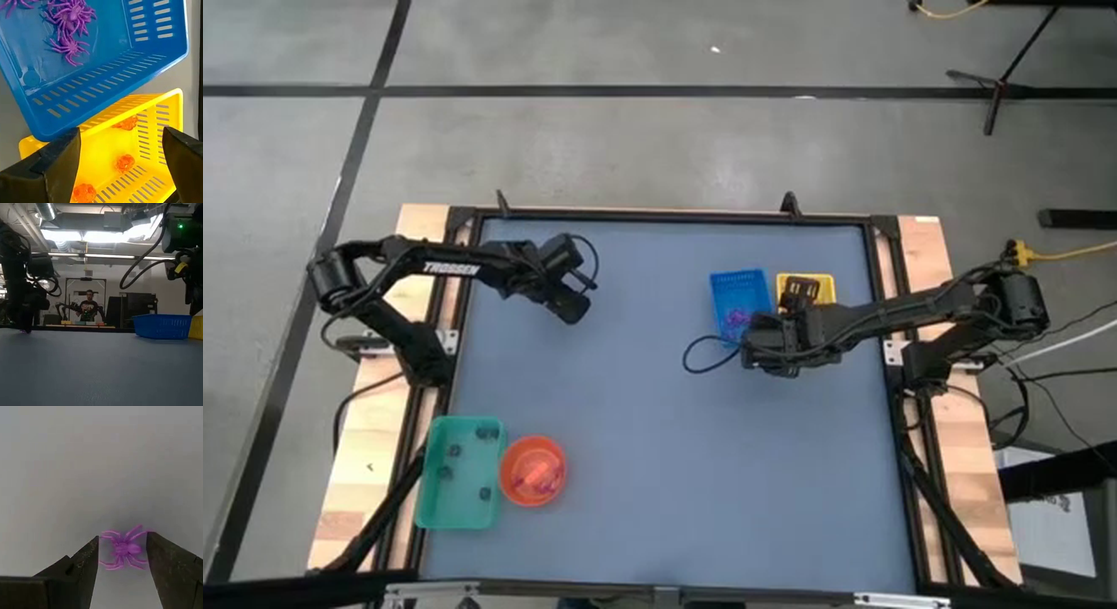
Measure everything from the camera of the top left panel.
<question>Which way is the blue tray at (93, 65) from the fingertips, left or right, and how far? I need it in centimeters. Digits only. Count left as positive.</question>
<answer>2.0</answer>
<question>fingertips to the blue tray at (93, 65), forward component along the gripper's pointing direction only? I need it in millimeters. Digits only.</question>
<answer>81</answer>
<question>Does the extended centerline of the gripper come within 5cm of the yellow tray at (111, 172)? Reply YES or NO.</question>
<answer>NO</answer>
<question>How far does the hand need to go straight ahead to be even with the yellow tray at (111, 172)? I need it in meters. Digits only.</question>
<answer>0.080</answer>
